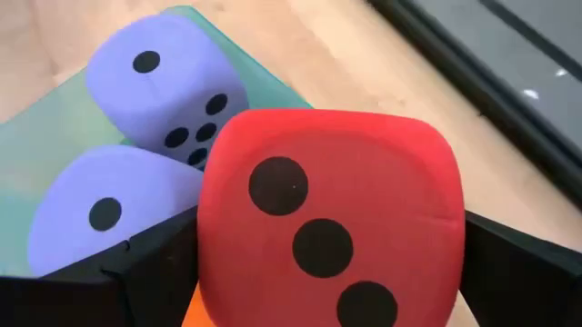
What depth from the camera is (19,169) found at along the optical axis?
247 millimetres

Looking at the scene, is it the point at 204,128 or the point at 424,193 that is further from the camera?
the point at 204,128

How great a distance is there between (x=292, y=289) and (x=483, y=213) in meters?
0.188

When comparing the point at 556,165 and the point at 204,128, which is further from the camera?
the point at 556,165

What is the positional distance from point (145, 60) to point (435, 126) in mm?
212

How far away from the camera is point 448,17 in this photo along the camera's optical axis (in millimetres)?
260

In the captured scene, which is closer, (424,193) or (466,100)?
(424,193)

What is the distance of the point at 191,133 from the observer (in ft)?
0.592

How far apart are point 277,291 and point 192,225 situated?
1.25 inches

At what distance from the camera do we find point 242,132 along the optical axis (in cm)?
8.5

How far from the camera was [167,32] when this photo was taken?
17.8cm

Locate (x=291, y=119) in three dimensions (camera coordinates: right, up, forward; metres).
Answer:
(0.000, 0.013, 0.084)

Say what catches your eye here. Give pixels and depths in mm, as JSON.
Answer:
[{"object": "red die", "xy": [331, 218], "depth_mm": 80}]

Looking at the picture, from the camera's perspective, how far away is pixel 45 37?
11.70 inches

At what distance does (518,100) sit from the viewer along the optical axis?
0.218 m

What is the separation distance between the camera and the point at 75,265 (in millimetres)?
63

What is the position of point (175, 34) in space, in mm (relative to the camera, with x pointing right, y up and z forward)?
(-71, 79, 177)

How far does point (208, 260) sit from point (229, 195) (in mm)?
19
